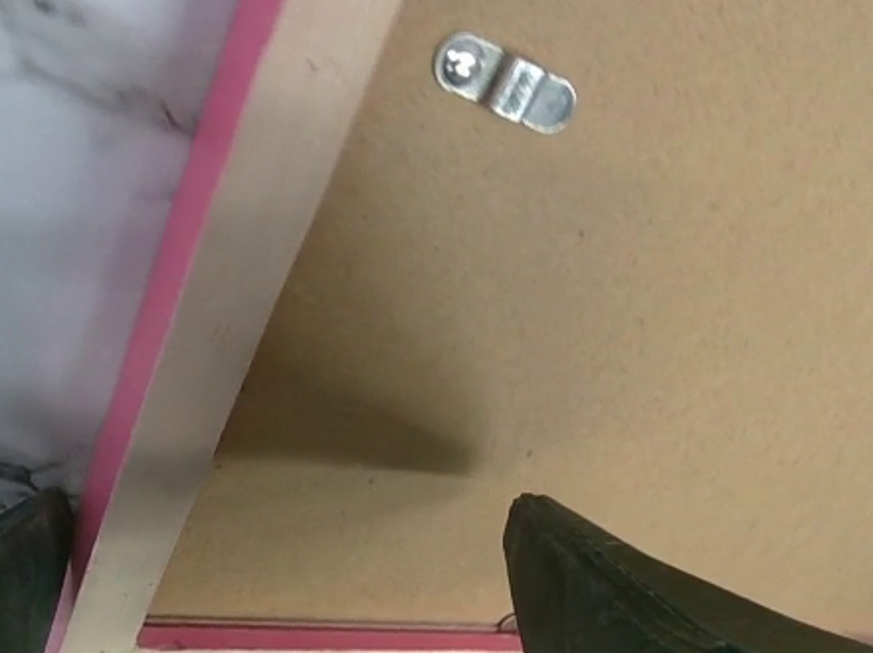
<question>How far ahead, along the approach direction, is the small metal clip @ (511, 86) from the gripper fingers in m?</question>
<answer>About 0.034 meters, forward only.</answer>
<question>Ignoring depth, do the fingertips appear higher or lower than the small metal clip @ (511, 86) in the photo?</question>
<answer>In the photo, the fingertips appear lower than the small metal clip @ (511, 86).</answer>
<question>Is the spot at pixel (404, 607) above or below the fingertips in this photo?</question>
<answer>In the photo, the spot at pixel (404, 607) is below the fingertips.</answer>
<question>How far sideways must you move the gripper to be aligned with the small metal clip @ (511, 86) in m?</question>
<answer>I'd say 0.035 meters to the right.</answer>
